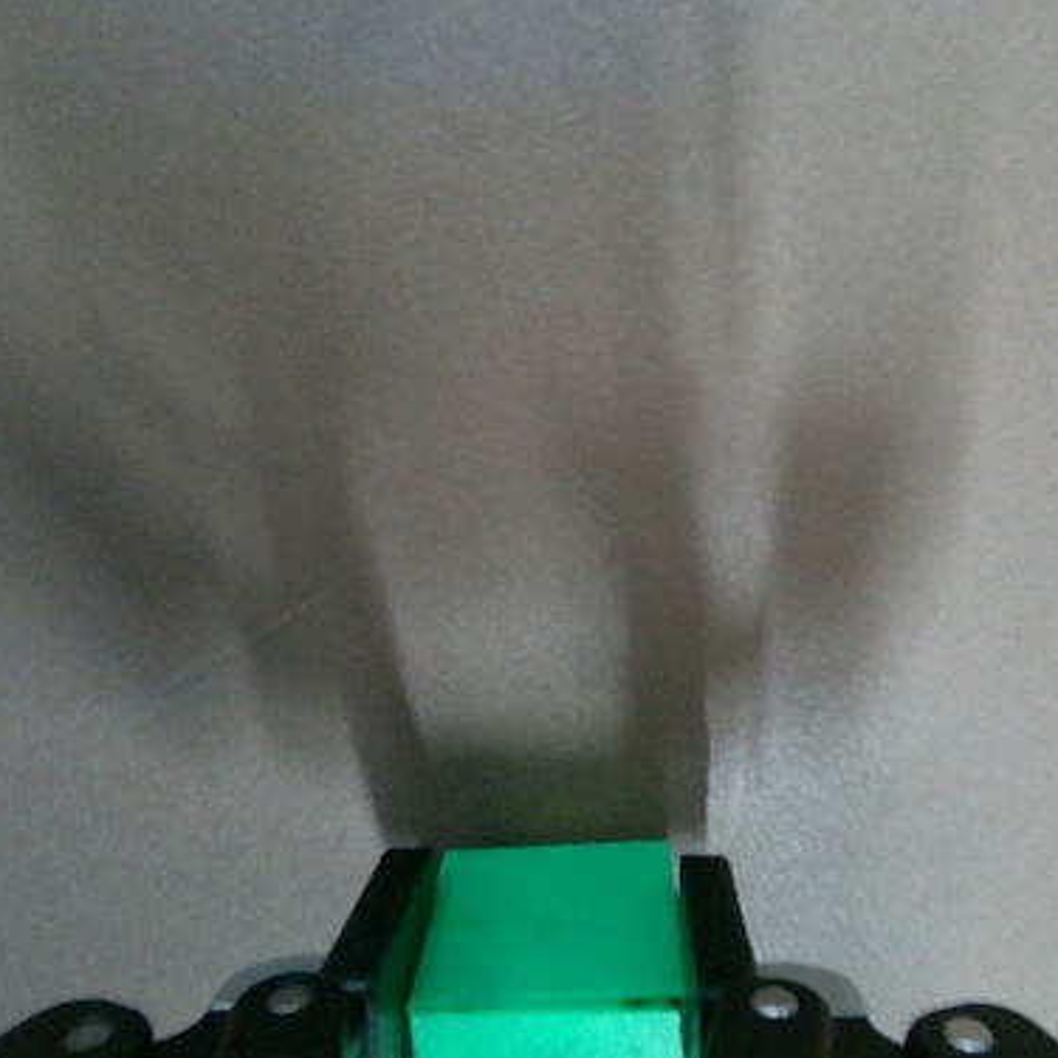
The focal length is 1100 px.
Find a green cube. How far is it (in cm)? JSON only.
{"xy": [551, 1000], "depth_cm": 12.0}
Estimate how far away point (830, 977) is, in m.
0.16
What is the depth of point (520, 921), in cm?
13.5
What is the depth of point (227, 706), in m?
0.16
